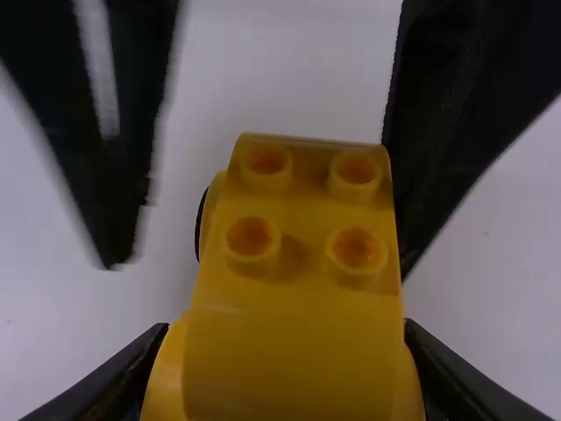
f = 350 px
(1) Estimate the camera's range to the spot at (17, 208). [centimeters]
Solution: 13.3
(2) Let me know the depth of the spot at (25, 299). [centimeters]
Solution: 11.2
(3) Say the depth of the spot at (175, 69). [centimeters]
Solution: 18.9
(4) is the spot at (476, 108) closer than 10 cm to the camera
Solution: Yes.
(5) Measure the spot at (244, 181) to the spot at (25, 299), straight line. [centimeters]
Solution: 9.4
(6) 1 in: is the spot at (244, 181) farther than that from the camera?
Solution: Yes.
